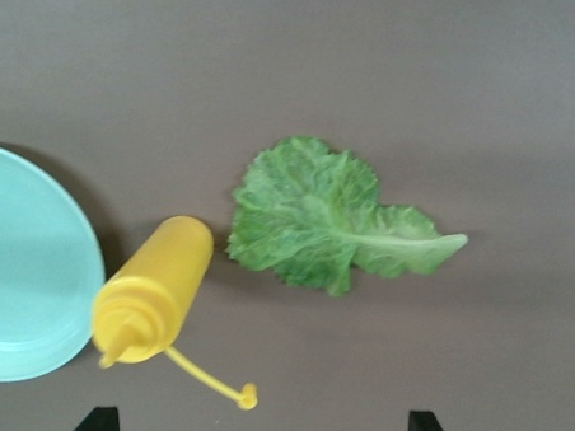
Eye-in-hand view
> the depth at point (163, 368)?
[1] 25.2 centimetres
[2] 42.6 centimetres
[2]
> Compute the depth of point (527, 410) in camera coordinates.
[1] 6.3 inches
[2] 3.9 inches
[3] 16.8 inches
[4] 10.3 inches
[3]
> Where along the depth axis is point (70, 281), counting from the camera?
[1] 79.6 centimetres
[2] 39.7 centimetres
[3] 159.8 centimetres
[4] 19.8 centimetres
[2]
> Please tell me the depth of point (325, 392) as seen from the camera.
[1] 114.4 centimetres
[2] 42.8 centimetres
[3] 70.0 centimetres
[2]
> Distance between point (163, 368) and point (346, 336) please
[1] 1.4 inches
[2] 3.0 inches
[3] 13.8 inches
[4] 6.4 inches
[4]
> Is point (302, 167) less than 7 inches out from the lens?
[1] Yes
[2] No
[2]
